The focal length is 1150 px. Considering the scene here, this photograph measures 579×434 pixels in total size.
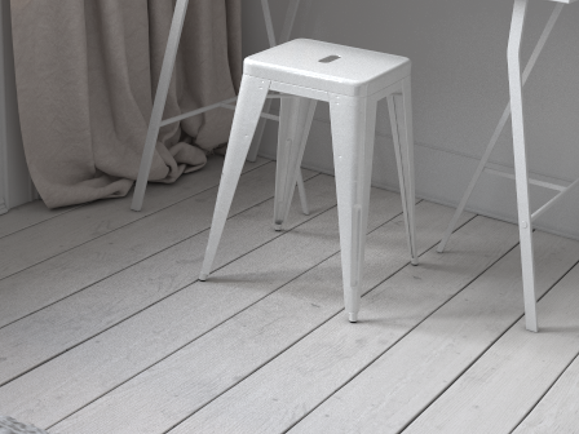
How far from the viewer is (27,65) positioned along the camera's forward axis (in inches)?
115

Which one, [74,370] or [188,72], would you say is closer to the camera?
[74,370]

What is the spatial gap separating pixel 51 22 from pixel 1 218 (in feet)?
1.69

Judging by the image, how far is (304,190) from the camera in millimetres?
3155

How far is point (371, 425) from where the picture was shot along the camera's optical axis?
2147 millimetres

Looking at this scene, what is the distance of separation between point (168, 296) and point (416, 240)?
750mm

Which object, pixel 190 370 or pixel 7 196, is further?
pixel 7 196

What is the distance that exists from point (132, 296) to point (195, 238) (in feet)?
1.28

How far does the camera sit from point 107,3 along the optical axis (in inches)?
116

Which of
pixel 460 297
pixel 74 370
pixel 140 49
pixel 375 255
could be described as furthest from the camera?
pixel 140 49

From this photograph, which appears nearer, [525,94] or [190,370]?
[190,370]

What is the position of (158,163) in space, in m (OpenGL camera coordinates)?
(-0.36, 0.15, -3.20)

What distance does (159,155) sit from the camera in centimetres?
320

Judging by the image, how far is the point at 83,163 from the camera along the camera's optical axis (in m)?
3.12

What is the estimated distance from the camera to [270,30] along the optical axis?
3064 mm

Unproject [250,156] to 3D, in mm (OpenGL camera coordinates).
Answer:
(-120, 184, -3555)

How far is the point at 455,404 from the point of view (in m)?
2.24

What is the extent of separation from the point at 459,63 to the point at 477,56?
0.19 feet

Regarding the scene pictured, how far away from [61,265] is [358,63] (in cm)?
85

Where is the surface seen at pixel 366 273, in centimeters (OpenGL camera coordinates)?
(19, -14, -282)

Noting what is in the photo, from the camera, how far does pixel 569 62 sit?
9.91ft

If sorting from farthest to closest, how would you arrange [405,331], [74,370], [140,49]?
[140,49] > [405,331] > [74,370]

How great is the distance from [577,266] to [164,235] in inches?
42.2
